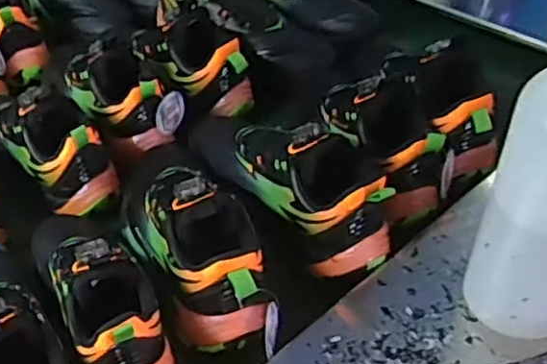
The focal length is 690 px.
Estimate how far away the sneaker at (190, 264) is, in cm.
66.1
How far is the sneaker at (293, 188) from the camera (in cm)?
70.6
